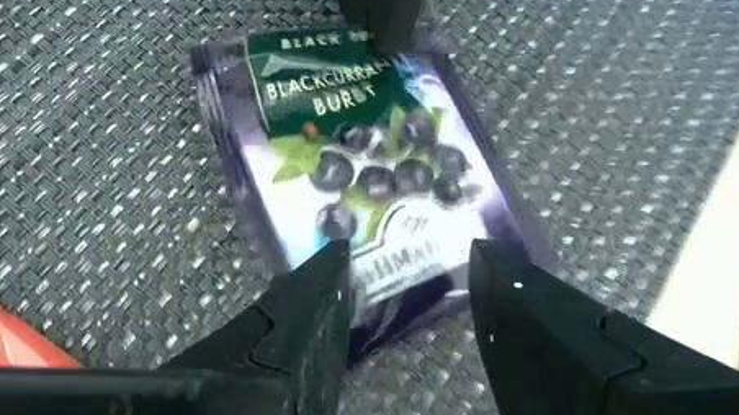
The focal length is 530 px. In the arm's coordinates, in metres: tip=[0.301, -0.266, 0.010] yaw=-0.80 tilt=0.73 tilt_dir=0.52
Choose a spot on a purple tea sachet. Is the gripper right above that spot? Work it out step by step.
Purple tea sachet: at (357, 182)
Going straight down, the gripper lands at: (390, 266)
Offset right in the picture: about -0.007 m
Offset up in the picture: about 0.018 m
Picture right, in the arm's axes = (cos(yaw), sin(yaw)) = (cos(-0.80), sin(-0.80)) = (0.697, -0.717)
Picture up, in the arm's axes = (-sin(yaw), cos(yaw)) = (0.717, 0.697)
Move = offset right * picture right + offset up * picture up = -0.007 * (0.697, -0.717) + 0.018 * (0.717, 0.697) = (0.008, 0.018) m
New position = tip + move = (0.301, -0.266) + (0.008, 0.018) = (0.309, -0.248) m
Distance to move = sqrt(0.008^2 + 0.018^2) = 0.01970 m
Lined up (within 0.02 m)? 0.01970 < 0.02, so yes
